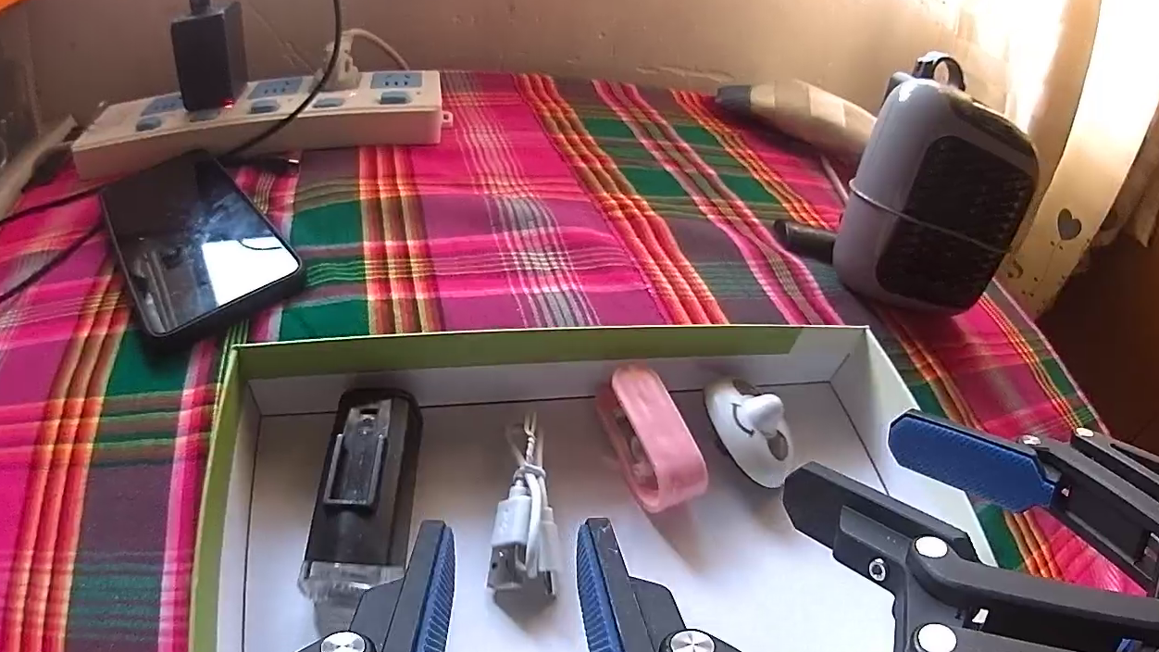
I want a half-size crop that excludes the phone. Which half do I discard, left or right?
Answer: left
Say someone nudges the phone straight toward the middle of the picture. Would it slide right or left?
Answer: right
